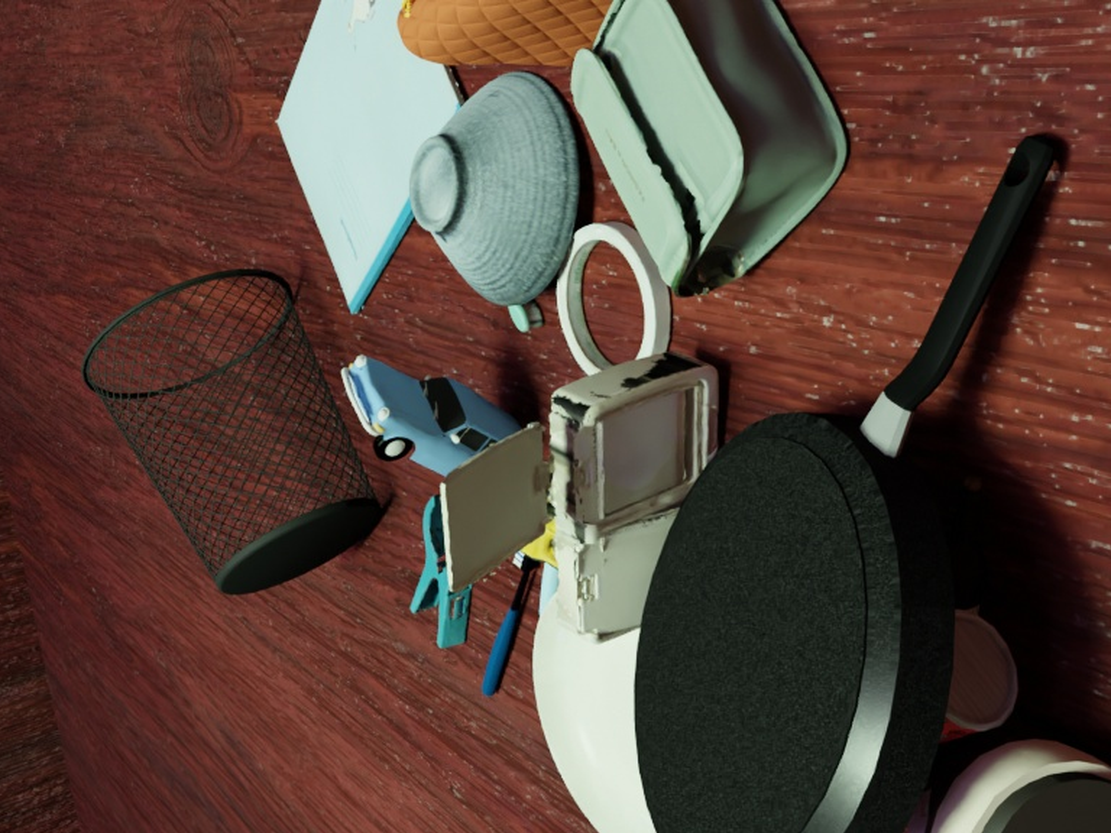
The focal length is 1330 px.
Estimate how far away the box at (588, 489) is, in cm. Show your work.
Edge pixels: (605, 367), (605, 637)
Physical span ≈ 13.7 cm
Span in pixels = 637 − 367 = 270 px
Distance = focal length × physical span / span in pixels = 1330 × 13.7 / 270 = 67.5 cm
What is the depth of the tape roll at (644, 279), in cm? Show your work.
Edge pixels: (601, 221), (601, 371)
Physical span ≈ 8.5 cm
Span in pixels = 371 − 221 = 150 px
Distance = focal length × physical span / span in pixels = 1330 × 8.5 / 150 = 75.4 cm
